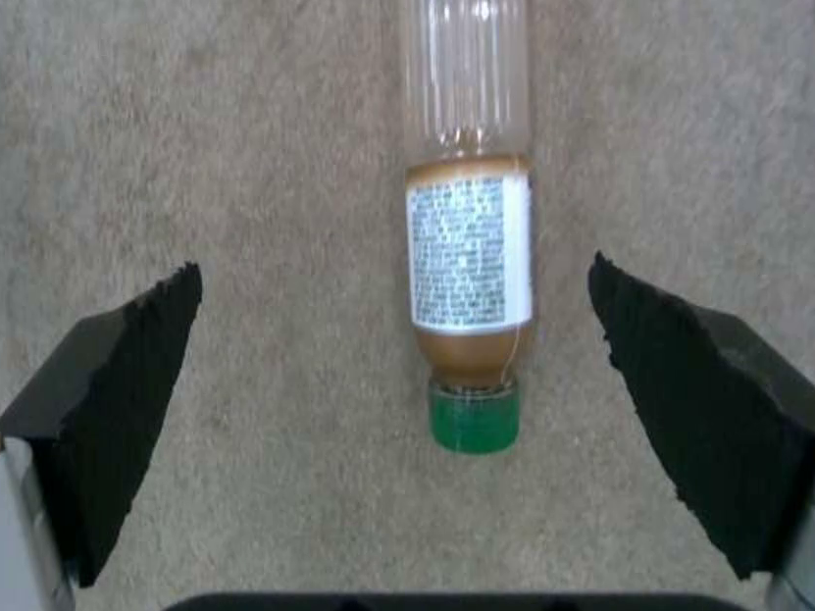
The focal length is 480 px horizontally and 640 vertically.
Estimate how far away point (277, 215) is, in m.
0.262
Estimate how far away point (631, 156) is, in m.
0.216
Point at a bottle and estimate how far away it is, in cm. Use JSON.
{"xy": [464, 21], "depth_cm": 22.6}
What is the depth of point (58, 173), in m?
0.294
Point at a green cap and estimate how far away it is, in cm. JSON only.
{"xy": [471, 421], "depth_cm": 20.3}
